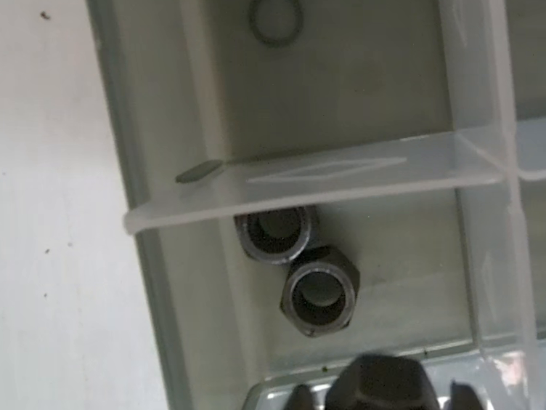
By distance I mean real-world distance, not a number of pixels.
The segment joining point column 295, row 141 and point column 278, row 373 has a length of 3 in.
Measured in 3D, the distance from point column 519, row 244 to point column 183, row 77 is 4 in.
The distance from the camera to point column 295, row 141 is 6 in.
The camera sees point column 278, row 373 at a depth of 7 in.
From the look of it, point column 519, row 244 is 3 in from the camera.
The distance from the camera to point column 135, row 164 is 4 in.
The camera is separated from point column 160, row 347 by 4 in.
